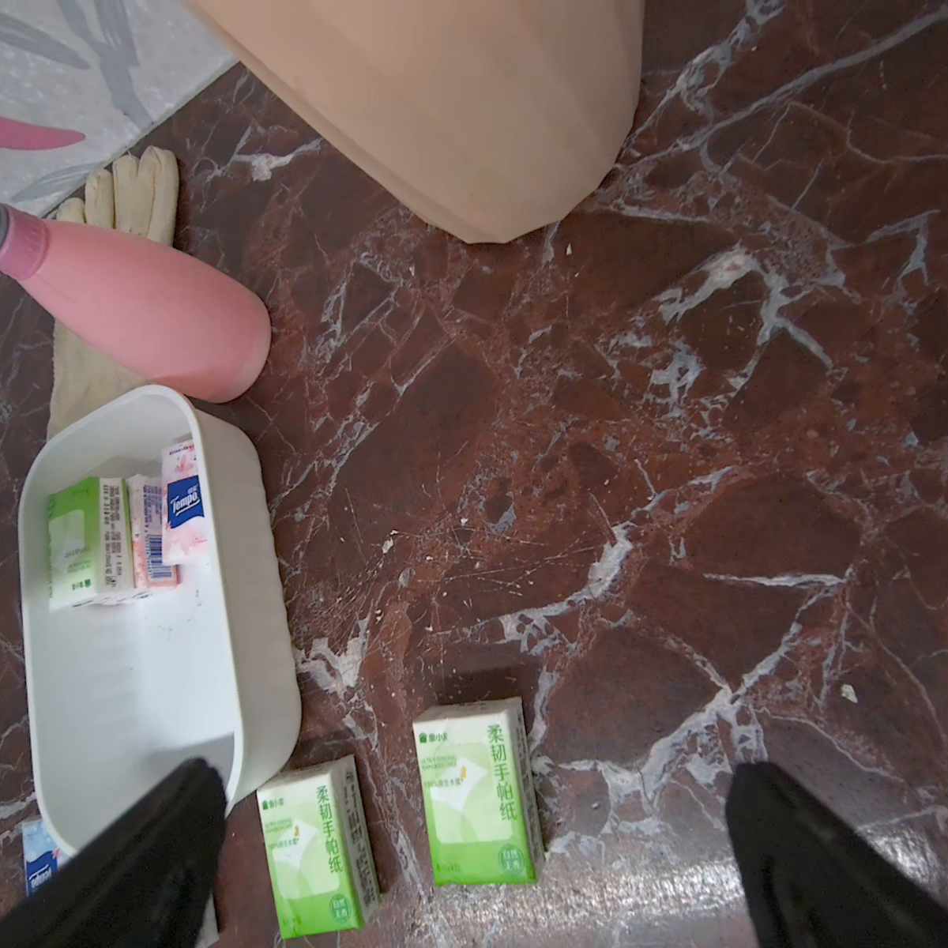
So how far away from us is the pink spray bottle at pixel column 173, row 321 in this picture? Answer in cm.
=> 32.2 centimetres.
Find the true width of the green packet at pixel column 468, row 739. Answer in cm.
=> 5.5 centimetres.
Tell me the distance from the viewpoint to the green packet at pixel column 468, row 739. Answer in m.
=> 0.268 metres.
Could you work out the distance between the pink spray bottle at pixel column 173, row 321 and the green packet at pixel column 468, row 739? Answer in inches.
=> 11.1 inches.
